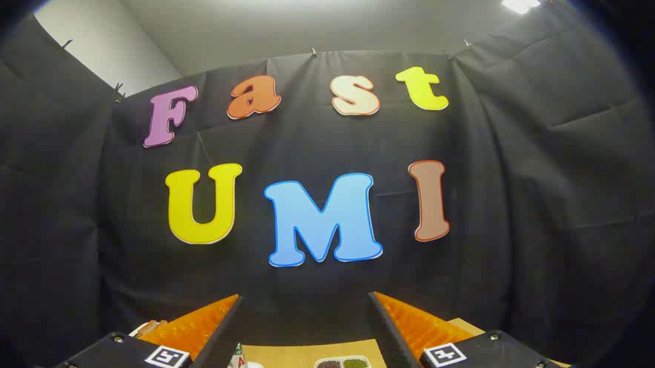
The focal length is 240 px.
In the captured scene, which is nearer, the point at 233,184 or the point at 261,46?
the point at 233,184

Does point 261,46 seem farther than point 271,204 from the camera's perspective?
Yes

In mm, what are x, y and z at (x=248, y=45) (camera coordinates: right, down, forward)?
(-409, -887, 1090)

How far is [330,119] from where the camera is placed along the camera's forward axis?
0.71m

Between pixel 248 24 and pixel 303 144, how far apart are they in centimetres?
95.7

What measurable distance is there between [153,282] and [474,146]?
1272mm

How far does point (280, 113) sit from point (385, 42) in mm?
789

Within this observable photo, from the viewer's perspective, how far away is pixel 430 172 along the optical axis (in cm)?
71.2

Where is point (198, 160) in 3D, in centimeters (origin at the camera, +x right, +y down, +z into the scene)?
(-40.5, -9.3, 69.2)

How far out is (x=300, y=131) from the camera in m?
0.70

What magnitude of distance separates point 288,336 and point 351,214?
19.61 inches

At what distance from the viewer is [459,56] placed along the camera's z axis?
81.5 centimetres

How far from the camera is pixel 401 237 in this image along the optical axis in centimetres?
68.5

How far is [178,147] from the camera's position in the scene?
694 millimetres

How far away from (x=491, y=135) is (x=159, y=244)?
4.123 ft

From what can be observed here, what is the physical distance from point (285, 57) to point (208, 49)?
2.473 feet

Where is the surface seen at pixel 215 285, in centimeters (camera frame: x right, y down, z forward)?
(-35.0, 36.3, 64.9)

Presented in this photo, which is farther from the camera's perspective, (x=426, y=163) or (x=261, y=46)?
(x=261, y=46)

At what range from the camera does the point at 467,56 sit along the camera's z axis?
2.592ft

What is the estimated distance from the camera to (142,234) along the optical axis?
65.9 centimetres

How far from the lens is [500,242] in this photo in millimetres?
688
